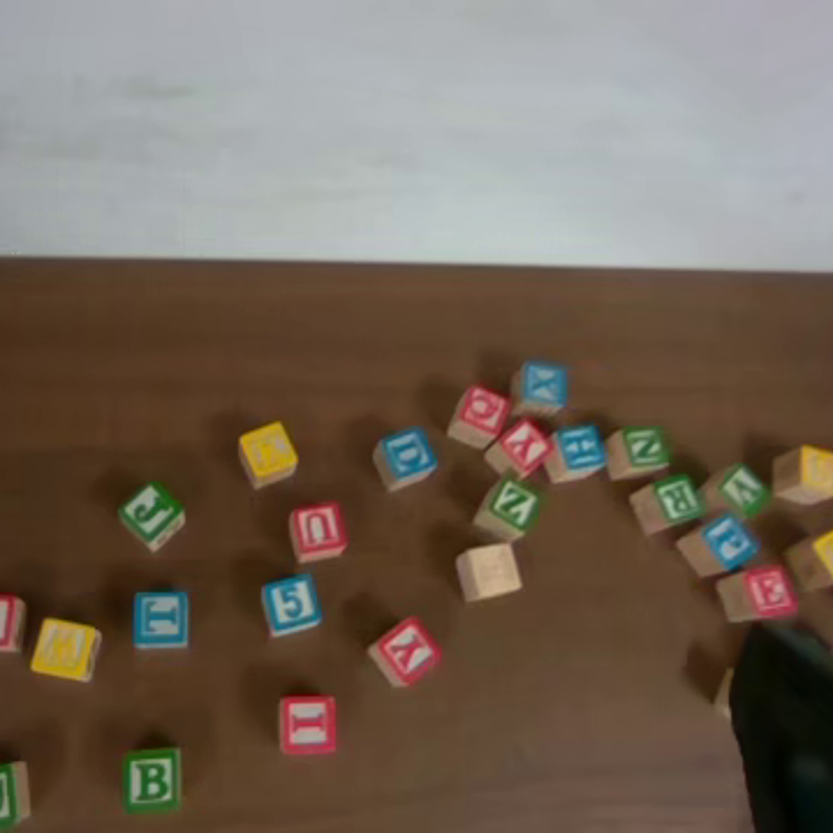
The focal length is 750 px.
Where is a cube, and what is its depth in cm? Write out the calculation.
Position in the image: (406, 651)
Endpoints: (381, 672), (429, 636)
Apparent span = sqrt((429 - 381)**2 + (672 - 636)**2) = 60 px
Actual span ~ 3.7 cm
Distance from the camera = focal length * actual span / apparent span = 750 * 3.7 / 60 = 46.2 cm
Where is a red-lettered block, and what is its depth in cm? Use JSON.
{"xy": [308, 713], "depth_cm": 44.1}
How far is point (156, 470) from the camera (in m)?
0.516
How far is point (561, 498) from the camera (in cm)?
54.2
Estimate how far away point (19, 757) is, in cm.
44.2
